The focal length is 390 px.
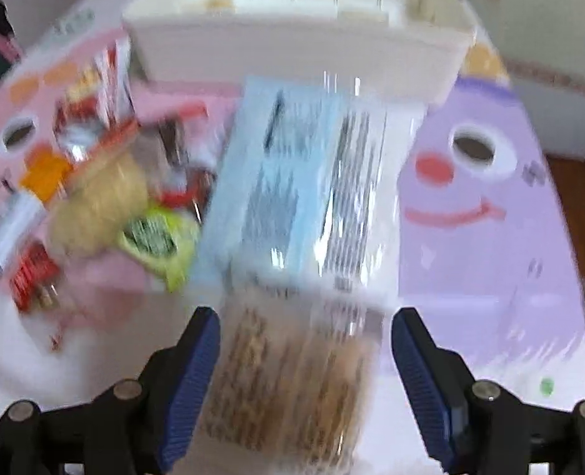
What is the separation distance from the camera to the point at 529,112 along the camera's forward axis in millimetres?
1054

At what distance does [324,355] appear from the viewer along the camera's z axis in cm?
17.1

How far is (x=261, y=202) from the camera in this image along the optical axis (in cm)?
22.5

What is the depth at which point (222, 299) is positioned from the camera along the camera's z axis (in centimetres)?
23.6

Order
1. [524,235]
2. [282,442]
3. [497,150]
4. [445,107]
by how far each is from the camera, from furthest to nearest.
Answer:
[445,107] → [497,150] → [524,235] → [282,442]

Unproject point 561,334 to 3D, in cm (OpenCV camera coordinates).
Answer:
(18.5, 7.1, 21.1)

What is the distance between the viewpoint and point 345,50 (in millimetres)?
278

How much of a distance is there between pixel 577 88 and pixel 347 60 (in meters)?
1.135

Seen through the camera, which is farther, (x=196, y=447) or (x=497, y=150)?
(x=497, y=150)

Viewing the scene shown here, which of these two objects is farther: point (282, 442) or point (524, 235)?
point (524, 235)

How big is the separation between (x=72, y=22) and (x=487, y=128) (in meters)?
0.607

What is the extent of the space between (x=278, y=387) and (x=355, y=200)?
11.3 centimetres

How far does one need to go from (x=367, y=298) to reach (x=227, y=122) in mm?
198

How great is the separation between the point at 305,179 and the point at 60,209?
167mm

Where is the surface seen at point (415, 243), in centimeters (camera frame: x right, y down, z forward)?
(8.4, 0.4, 25.4)

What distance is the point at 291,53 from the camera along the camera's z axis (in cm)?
29.0

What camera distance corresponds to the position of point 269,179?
22.7 cm

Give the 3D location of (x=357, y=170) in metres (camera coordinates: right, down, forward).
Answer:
(0.039, -0.040, 0.221)

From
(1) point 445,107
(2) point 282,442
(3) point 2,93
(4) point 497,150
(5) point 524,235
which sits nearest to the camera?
(2) point 282,442

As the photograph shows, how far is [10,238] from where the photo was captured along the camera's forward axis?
0.241 m

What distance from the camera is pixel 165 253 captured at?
23.4 centimetres

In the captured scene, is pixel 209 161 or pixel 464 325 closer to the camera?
pixel 464 325

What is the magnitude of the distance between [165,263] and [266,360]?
9.9 centimetres
